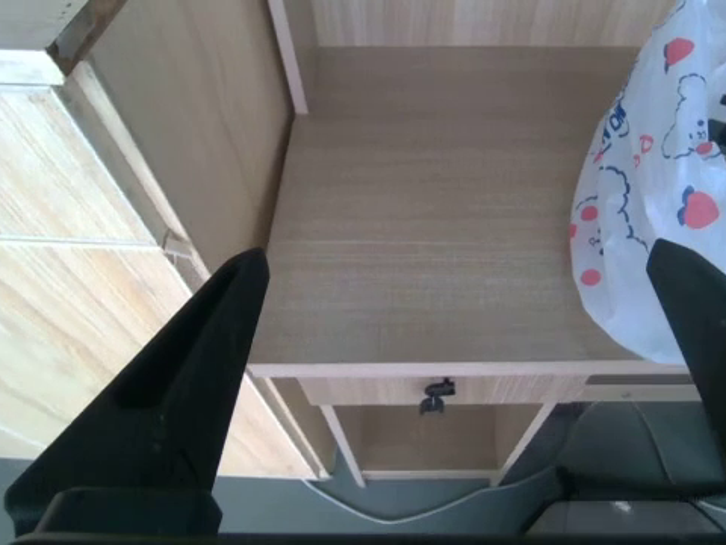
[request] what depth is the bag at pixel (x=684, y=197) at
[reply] 34.7 centimetres
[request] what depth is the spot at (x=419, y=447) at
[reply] 97.7 centimetres
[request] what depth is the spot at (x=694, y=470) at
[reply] 100.7 centimetres
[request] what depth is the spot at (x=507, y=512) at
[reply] 99.7 centimetres
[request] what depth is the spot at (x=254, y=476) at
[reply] 100.2 centimetres
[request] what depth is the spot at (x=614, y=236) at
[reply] 41.7 centimetres
